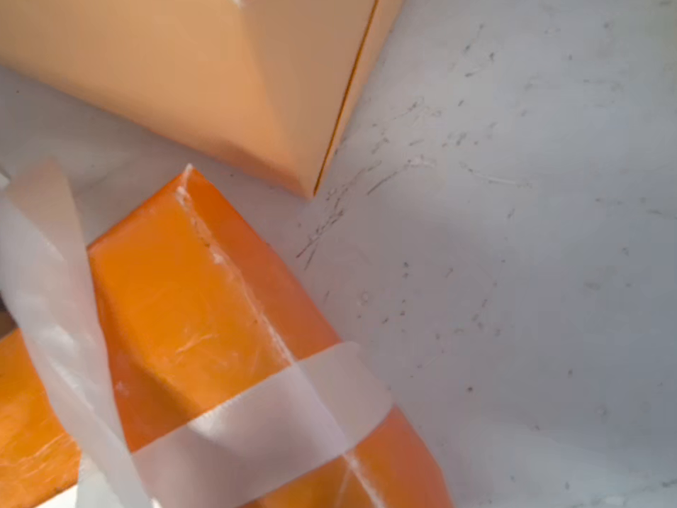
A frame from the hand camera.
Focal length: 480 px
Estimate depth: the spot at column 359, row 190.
Maybe 20.0 cm.

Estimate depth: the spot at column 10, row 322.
Maybe 11.0 cm.

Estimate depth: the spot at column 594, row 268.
Maybe 19.4 cm.

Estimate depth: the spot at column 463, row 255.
Maybe 19.5 cm.

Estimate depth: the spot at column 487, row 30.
Maybe 20.9 cm.

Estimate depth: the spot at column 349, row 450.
Maybe 10.6 cm.

